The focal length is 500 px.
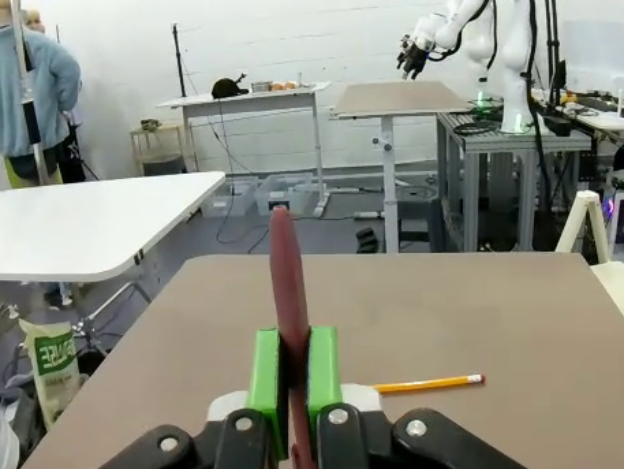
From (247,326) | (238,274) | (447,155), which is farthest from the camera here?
(447,155)

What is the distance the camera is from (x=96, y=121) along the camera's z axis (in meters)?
4.49

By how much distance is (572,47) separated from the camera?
2098 mm

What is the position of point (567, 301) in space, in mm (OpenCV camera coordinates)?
(316, 83, 554)

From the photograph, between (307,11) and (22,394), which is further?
(307,11)

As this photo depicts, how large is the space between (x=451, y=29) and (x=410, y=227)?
1.02 m

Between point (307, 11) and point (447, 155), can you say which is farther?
point (307, 11)

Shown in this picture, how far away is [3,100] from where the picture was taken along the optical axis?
2172 mm

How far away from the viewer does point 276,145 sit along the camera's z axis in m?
4.22

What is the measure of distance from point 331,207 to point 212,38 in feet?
5.96

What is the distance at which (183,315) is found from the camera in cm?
60.7

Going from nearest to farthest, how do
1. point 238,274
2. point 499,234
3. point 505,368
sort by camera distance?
point 505,368
point 238,274
point 499,234

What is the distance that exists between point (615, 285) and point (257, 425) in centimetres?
106.5

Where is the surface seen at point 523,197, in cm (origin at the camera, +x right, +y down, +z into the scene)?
(96.3, -16.5, 211.1)

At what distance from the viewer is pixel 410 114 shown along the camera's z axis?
2.08 metres

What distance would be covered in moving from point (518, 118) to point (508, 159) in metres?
0.65

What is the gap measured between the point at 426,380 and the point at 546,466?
0.14 meters

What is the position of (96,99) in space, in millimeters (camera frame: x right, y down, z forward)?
(-2092, -1317, 4382)

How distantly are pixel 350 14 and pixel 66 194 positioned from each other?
3.20m

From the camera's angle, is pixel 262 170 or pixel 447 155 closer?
pixel 447 155

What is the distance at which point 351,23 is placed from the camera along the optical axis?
12.457 ft

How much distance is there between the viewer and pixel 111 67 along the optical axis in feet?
13.87

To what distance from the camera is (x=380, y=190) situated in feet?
12.91
